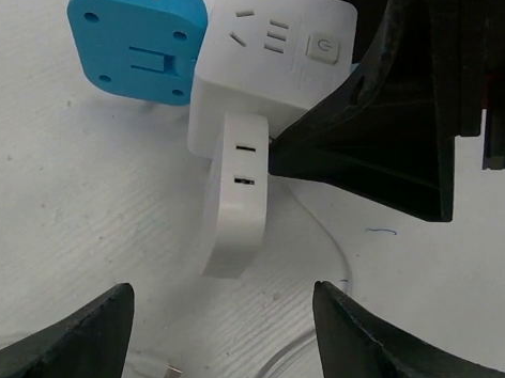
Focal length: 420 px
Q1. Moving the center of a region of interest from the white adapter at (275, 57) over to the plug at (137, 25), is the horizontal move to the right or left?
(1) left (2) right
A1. 1

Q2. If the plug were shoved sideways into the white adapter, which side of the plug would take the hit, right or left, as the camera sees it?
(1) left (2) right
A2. 2

